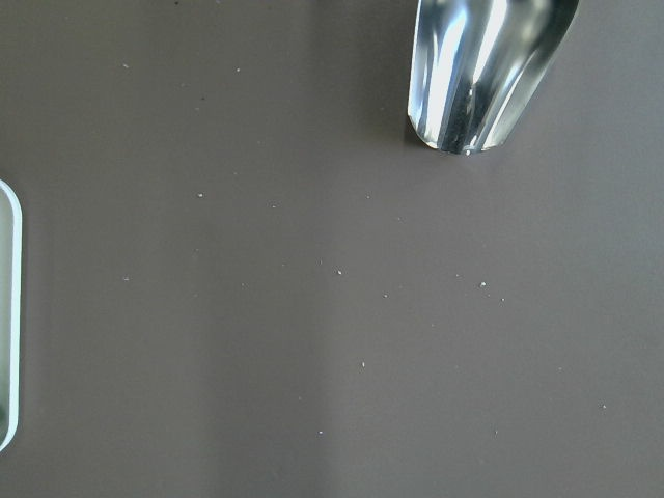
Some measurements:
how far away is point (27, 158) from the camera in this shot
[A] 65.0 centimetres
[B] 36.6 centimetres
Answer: [B]
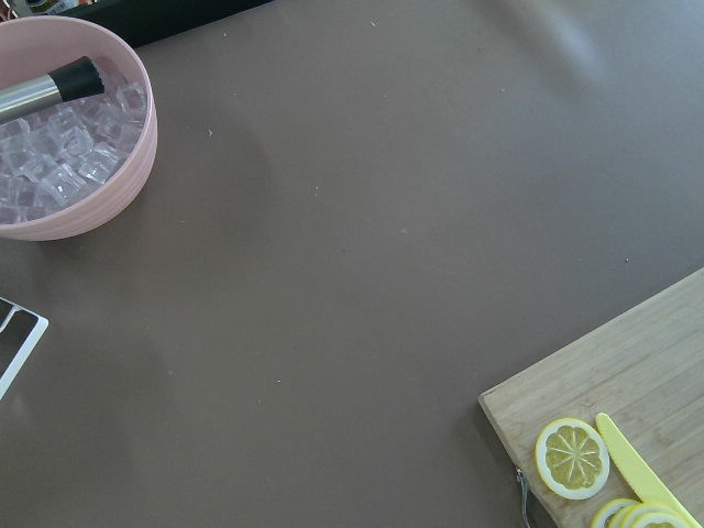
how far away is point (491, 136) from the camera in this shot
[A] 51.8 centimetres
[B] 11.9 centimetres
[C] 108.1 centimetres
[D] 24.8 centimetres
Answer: [A]
